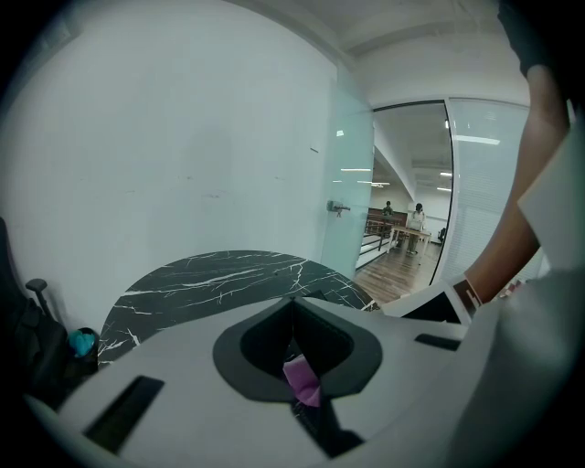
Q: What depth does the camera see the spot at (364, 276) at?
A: Roughly 215.6 cm.
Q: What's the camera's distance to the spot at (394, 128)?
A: The camera is 188.8 cm from the spot at (394, 128).
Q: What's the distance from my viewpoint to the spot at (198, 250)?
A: About 61.5 cm.
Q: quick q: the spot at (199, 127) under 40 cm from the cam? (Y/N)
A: N.
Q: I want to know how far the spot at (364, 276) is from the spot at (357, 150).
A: approx 194.8 cm
